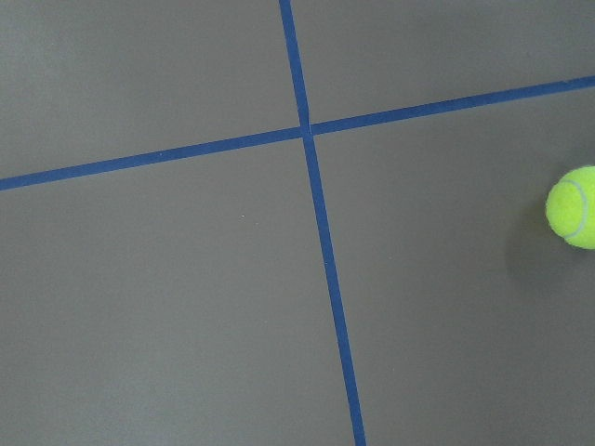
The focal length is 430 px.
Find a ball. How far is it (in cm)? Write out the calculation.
Position in the image: (575, 206)
Edges: (569, 172), (569, 244)
Size in the image = 244 - 172 = 72 px
True size: about 6.0 cm
Depth = focal length * true size / size in the image = 430 * 6.0 / 72 = 35.8 cm
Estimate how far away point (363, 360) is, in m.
0.397
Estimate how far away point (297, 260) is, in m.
0.394
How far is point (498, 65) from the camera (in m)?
0.385
